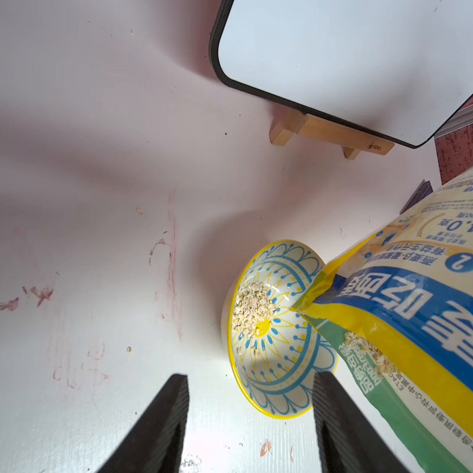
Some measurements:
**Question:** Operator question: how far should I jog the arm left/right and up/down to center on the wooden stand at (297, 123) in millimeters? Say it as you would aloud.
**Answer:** Forty-five millimetres to the right, then sixty-one millimetres up

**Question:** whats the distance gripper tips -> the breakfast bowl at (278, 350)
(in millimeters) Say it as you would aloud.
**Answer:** One hundred fifty millimetres

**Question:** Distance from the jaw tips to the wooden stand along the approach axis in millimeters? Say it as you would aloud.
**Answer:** Two hundred sixteen millimetres

